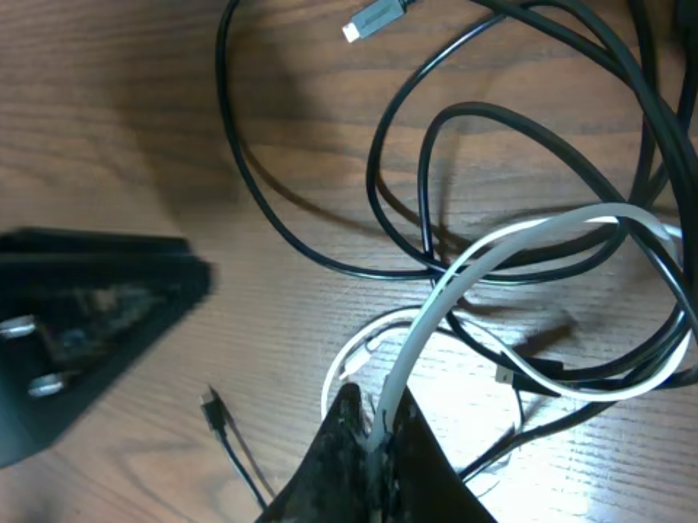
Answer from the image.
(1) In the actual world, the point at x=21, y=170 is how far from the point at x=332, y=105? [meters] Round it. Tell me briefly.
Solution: Taking depth into account, the point at x=21, y=170 and the point at x=332, y=105 are 0.27 meters apart.
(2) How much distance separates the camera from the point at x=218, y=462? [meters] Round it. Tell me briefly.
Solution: The distance between the lens and the point at x=218, y=462 is 0.33 meters.
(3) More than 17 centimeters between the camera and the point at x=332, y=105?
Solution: yes
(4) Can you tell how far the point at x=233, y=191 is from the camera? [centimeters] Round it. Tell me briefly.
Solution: The camera is separated from the point at x=233, y=191 by 27 centimeters.
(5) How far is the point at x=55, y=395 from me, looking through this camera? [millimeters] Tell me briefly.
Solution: The camera sees the point at x=55, y=395 at a depth of 154 millimeters.
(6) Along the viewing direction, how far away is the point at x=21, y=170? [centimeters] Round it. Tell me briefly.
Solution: The distance between the lens and the point at x=21, y=170 is 36 centimeters.
